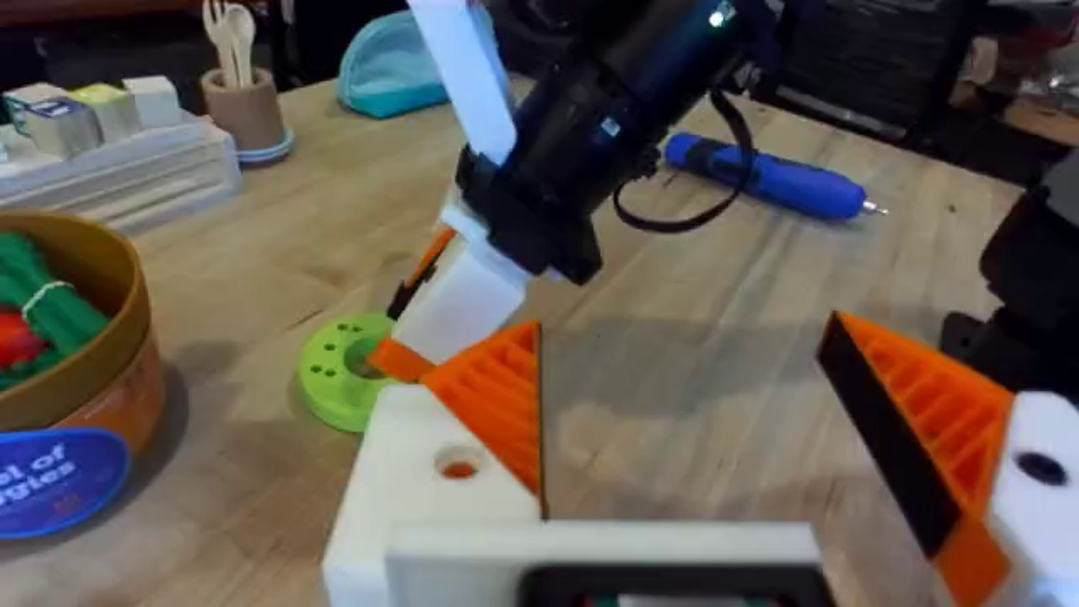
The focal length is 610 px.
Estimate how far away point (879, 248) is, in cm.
59.5
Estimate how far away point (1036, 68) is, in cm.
143.9
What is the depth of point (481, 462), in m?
0.11
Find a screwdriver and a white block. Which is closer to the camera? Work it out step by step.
Screwdriver: pixel (793, 184), depth ~ 60.8 cm
White block: pixel (152, 90), depth ~ 47.0 cm
Depths: 47.0 < 60.8
Closer to the camera: white block
